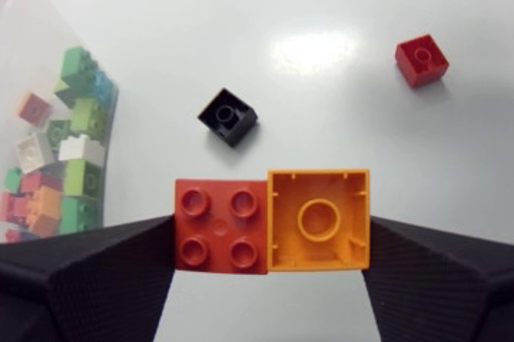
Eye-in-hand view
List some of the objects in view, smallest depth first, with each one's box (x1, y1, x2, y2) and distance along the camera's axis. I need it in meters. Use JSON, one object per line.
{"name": "green toy brick", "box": [3, 167, 23, 195], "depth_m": 0.153}
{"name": "white toy brick", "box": [16, 132, 56, 173], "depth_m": 0.179}
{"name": "green toy brick", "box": [46, 120, 70, 150], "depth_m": 0.206}
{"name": "green toy brick", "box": [54, 80, 82, 109], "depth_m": 0.217}
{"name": "green toy brick", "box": [59, 196, 100, 235], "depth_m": 0.219}
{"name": "green toy brick", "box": [63, 159, 103, 199], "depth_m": 0.232}
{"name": "green toy brick", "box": [60, 47, 97, 93], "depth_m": 0.234}
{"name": "white toy brick", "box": [59, 135, 106, 167], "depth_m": 0.240}
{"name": "black toy brick", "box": [198, 89, 258, 147], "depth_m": 0.248}
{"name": "green toy brick", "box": [70, 97, 107, 142], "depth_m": 0.250}
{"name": "blue toy brick", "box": [90, 69, 115, 112], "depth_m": 0.271}

